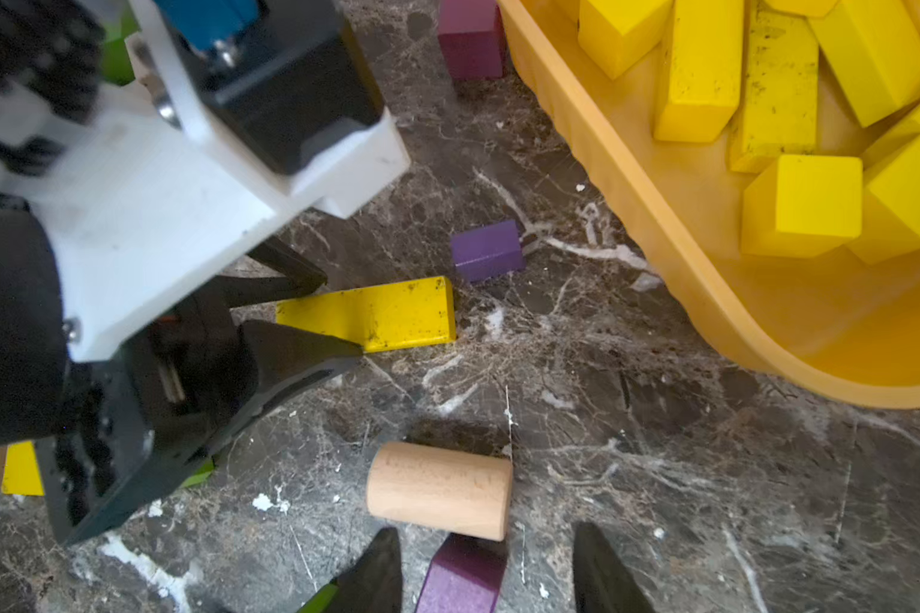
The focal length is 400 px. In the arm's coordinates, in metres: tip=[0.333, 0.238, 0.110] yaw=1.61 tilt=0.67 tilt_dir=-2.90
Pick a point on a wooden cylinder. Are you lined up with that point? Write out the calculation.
Wooden cylinder: at (438, 488)
Going straight down, the gripper lands at: (515, 483)
Error right in the image ≈ -0.031 m
Error up in the image ≈ -0.003 m
Image right, in the arm's axes = (cos(yaw), sin(yaw)) = (cos(1.61), sin(1.61)) = (-0.039, 0.999)
Image up, in the arm's axes = (-sin(yaw), cos(yaw)) = (-0.999, -0.039)
Move = error right × image right + error up × image up = -0.031 × (-0.039, 0.999) + (-0.003) × (-0.999, -0.039) = (0.004, -0.031) m
Goal = tip + move = (0.333, 0.238) + (0.004, -0.031) = (0.337, 0.207) m
Distance to move = √(0.004² + (-0.031)²) = 0.031 m
Lined up (within 0.02 m)? 0.031 ≥ 0.02, so no
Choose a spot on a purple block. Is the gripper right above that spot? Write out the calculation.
Purple block: at (466, 570)
Going straight down, the gripper lands at: (515, 483)
Error right in the image ≈ -0.019 m
Error up in the image ≈ -0.031 m
Image right, in the arm's axes = (cos(yaw), sin(yaw)) = (cos(1.61), sin(1.61)) = (-0.039, 0.999)
Image up, in the arm's axes = (-sin(yaw), cos(yaw)) = (-0.999, -0.039)
Move = error right × image right + error up × image up = -0.019 × (-0.039, 0.999) + (-0.031) × (-0.999, -0.039) = (0.032, -0.018) m
Goal = tip + move = (0.333, 0.238) + (0.032, -0.018) = (0.365, 0.220) m
Distance to move = √(0.032² + (-0.018)²) = 0.037 m
Lined up (within 0.02 m)? 0.037 ≥ 0.02, so no
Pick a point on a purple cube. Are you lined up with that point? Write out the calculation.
Purple cube: at (470, 31)
Going straight down, the gripper lands at: (515, 483)
Error right in the image ≈ -0.019 m
Error up in the image ≈ 0.194 m
Image right, in the arm's axes = (cos(yaw), sin(yaw)) = (cos(1.61), sin(1.61)) = (-0.039, 0.999)
Image up, in the arm's axes = (-sin(yaw), cos(yaw)) = (-0.999, -0.039)
Move = error right × image right + error up × image up = -0.019 × (-0.039, 0.999) + 0.194 × (-0.999, -0.039) = (-0.193, -0.027) m
Goal = tip + move = (0.333, 0.238) + (-0.193, -0.027) = (0.140, 0.211) m
Distance to move = √((-0.193)² + (-0.027)²) = 0.195 m
Lined up (within 0.02 m)? 0.195 ≥ 0.02, so no
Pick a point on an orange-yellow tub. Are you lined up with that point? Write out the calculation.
Orange-yellow tub: at (914, 331)
Going straight down, the gripper lands at: (515, 483)
Error right in the image ≈ 0.150 m
Error up in the image ≈ 0.056 m
Image right, in the arm's axes = (cos(yaw), sin(yaw)) = (cos(1.61), sin(1.61)) = (-0.039, 0.999)
Image up, in the arm's axes = (-sin(yaw), cos(yaw)) = (-0.999, -0.039)
Move = error right × image right + error up × image up = 0.150 × (-0.039, 0.999) + 0.056 × (-0.999, -0.039) = (-0.062, 0.148) m
Goal = tip + move = (0.333, 0.238) + (-0.062, 0.148) = (0.271, 0.386) m
Distance to move = √((-0.062)² + 0.148²) = 0.160 m
Lined up (within 0.02 m)? 0.160 ≥ 0.02, so no
